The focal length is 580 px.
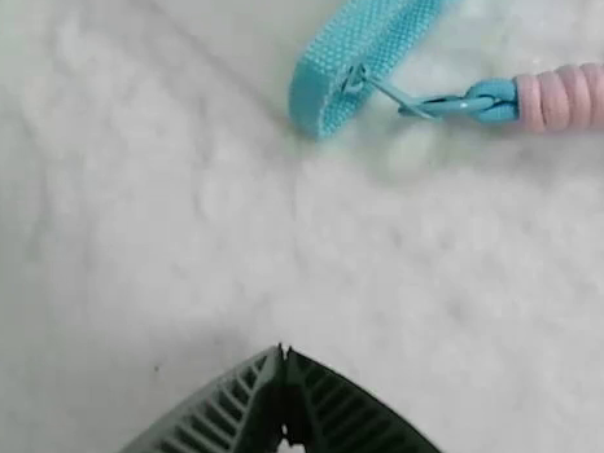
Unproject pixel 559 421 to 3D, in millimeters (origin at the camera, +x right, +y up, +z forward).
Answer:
(66, -50, 147)

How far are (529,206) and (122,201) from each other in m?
0.116

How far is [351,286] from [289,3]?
3.42 inches

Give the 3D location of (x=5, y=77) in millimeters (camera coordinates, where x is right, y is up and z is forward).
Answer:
(-93, 47, 189)

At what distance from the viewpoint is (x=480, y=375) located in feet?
0.498

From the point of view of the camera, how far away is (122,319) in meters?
0.168

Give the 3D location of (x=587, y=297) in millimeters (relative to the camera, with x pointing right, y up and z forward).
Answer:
(75, -19, 152)

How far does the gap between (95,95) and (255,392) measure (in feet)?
0.378

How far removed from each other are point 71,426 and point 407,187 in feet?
0.379

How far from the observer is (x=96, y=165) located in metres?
0.179

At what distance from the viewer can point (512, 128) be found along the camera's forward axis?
16.3 cm

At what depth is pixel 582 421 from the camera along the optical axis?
146 mm

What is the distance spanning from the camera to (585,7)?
0.548ft

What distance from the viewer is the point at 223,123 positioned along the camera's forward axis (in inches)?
6.89

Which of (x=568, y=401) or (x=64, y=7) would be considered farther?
(x=64, y=7)

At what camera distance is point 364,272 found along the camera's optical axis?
6.35 inches

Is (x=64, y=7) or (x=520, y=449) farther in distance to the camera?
(x=64, y=7)

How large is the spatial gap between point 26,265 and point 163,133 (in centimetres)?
5.6

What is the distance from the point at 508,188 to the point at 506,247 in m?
0.017

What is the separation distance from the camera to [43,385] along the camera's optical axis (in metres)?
0.168
